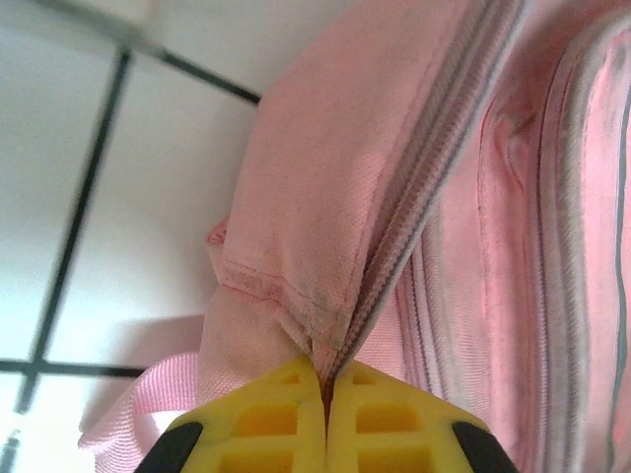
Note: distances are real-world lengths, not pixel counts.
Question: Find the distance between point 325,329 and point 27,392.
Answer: 9.7 centimetres

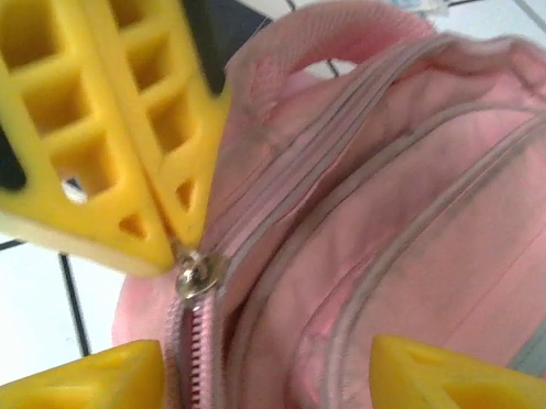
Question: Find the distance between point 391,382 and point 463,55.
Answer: 16.0 centimetres

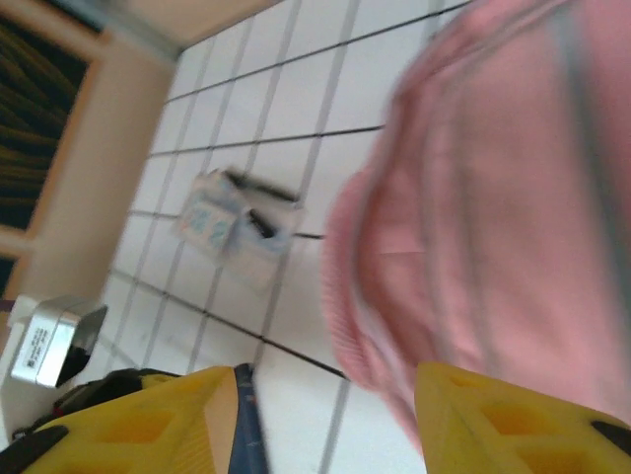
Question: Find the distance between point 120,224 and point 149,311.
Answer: 23.8 centimetres

